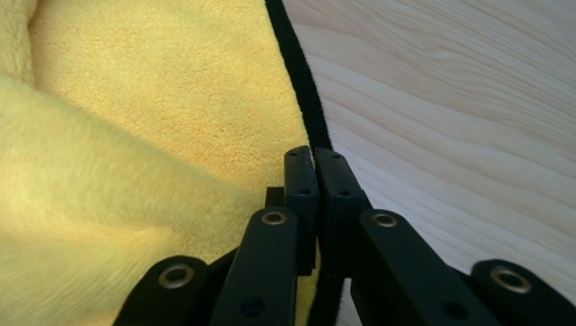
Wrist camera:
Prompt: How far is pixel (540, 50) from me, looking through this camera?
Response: It's about 7 inches away.

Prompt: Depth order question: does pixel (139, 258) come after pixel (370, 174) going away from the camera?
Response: no

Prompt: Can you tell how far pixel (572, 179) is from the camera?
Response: Close to 6 inches.

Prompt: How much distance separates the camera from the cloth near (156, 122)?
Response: Its depth is about 4 inches.

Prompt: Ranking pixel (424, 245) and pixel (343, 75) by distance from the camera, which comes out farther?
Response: Pixel (343, 75) is further.

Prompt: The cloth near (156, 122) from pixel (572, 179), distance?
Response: Close to 7 inches.

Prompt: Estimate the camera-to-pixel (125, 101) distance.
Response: 4 inches from the camera.

